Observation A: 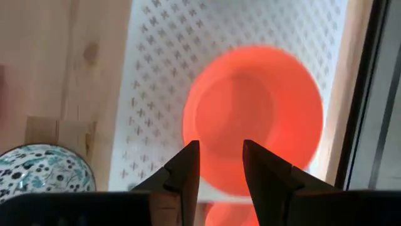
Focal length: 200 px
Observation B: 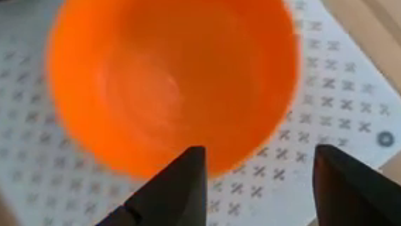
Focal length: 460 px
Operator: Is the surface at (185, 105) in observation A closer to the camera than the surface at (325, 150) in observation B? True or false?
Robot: False
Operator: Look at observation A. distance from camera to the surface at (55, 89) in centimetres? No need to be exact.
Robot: About 28 cm
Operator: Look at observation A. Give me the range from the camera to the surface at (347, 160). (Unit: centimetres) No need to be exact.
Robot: About 40 cm
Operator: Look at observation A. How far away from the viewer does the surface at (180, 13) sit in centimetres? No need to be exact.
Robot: About 18 cm
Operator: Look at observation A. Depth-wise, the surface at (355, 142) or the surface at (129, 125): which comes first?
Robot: The surface at (129, 125)
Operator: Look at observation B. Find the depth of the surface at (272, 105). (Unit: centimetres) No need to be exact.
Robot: About 23 cm
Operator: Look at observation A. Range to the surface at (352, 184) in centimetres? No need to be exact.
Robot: About 41 cm
